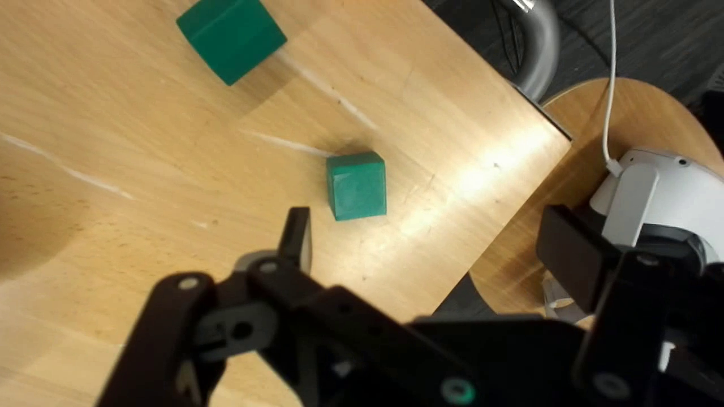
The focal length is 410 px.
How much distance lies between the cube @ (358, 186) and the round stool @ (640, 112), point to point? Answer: 34.9cm
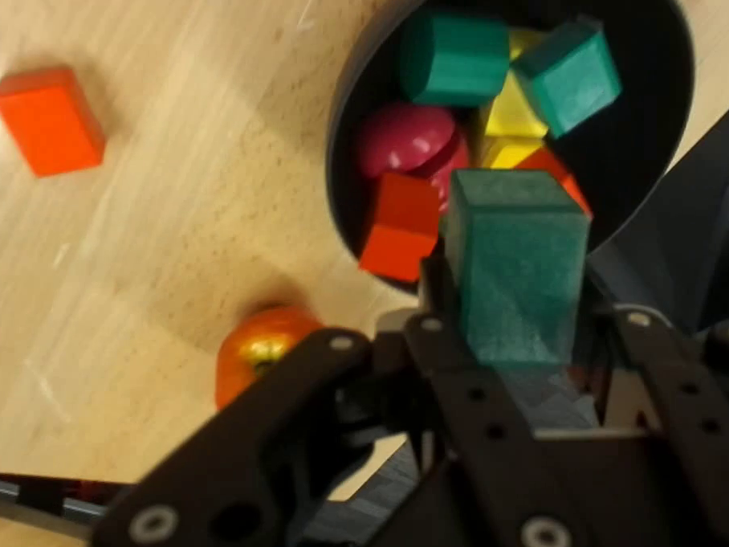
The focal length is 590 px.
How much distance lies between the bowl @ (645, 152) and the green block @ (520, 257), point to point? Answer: 18.4cm
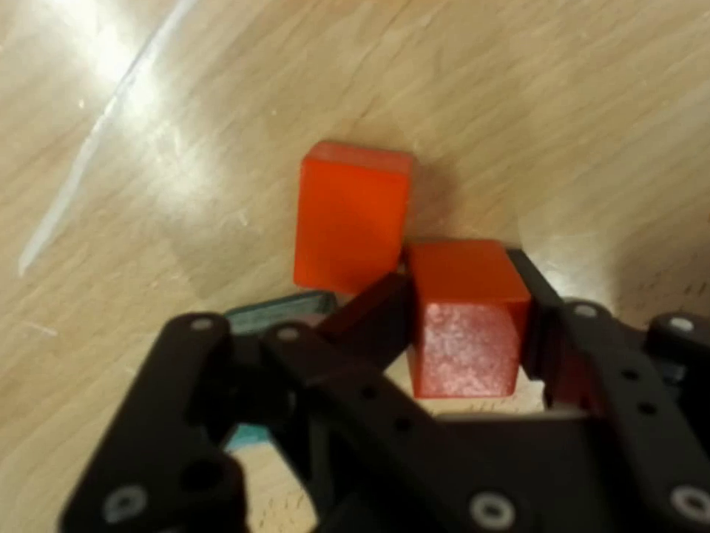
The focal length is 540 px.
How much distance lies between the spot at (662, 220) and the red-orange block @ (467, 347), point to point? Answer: 7.0cm
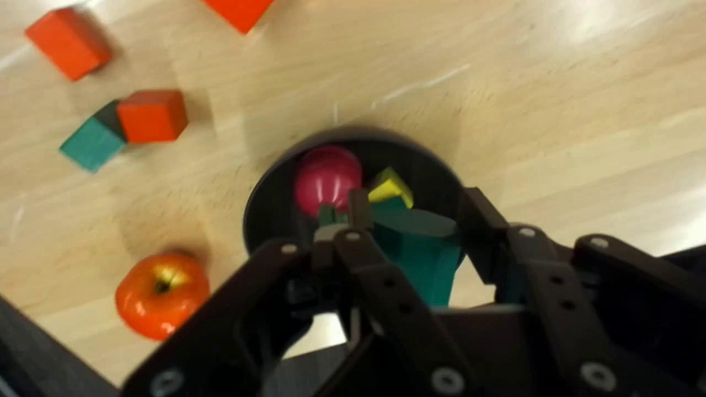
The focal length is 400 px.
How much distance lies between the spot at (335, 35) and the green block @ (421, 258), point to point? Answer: 19.6cm
